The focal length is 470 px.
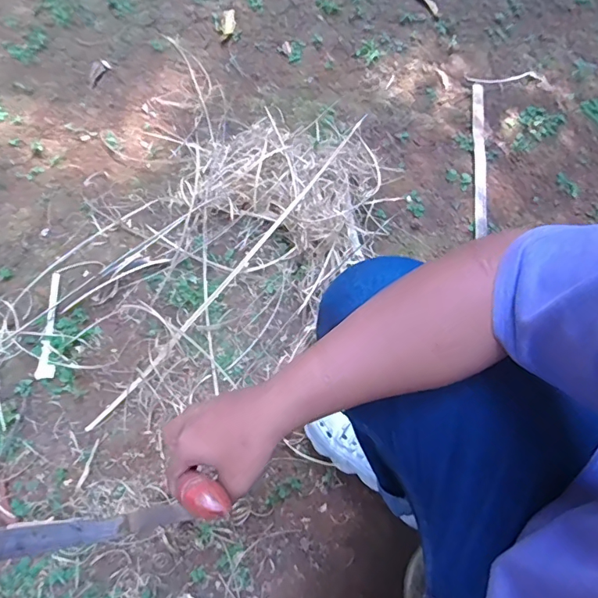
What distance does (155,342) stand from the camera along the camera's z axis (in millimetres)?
813

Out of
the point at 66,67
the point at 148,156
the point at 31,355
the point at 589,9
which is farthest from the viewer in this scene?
the point at 589,9

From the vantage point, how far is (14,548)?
40.0 cm

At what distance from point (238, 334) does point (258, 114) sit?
540mm

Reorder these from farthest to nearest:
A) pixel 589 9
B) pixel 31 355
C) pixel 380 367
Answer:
pixel 589 9, pixel 31 355, pixel 380 367

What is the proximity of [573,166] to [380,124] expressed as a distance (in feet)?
1.441

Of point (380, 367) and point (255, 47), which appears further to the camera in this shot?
point (255, 47)

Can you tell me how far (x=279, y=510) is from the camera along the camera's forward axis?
2.479ft

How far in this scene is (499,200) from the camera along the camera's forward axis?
1.005 meters

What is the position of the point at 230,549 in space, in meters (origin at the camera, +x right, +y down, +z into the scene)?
(-0.106, 0.390, 0.727)

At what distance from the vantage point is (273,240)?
932 millimetres

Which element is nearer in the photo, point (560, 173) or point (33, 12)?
point (560, 173)

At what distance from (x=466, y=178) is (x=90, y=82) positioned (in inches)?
35.62

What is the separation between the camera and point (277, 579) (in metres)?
0.717

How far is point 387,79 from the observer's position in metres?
1.145

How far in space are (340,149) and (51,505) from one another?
0.810m

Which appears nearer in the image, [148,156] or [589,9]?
[148,156]

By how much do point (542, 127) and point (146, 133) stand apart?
909mm

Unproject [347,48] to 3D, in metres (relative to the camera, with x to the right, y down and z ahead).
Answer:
(0.123, -0.635, 1.192)

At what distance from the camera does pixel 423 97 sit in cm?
111.9

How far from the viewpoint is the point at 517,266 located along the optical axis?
323mm

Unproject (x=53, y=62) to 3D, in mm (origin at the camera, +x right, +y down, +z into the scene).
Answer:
(-601, -580, 1157)

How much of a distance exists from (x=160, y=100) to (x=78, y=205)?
0.327m
